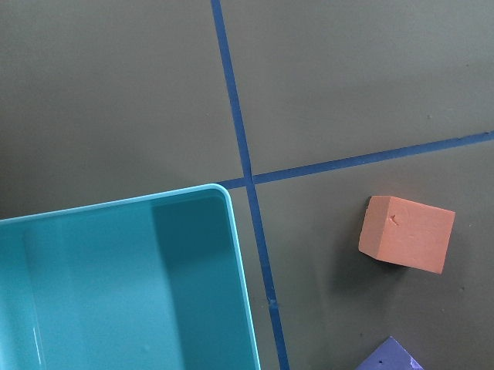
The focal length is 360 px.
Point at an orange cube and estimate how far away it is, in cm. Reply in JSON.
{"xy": [405, 233], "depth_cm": 33.5}
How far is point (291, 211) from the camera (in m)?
0.39
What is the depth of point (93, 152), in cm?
38.6
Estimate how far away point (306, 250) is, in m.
0.39
